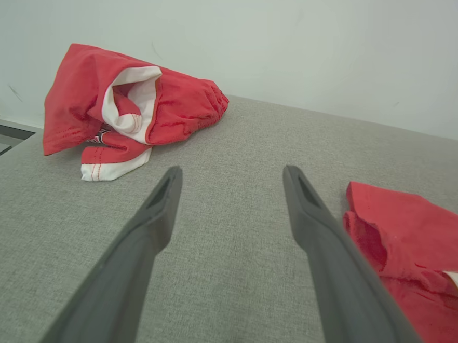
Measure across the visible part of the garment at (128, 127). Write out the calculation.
Real span ≈ 12.0 cm
Edges: (113, 179), (148, 62)
Span in the image = √((148 - 113)² + (179 - 62)²) = 122 px
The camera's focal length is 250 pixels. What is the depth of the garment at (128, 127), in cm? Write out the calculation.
Depth = focal length × real span / span in the image = 250 × 12.0 / 122 = 24.6 cm
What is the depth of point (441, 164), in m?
0.323
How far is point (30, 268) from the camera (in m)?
0.175
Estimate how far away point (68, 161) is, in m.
0.265
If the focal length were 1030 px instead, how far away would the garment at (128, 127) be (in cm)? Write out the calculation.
Depth = focal length × real span / span in the image = 1030 × 12.0 / 122 = 101.3 cm
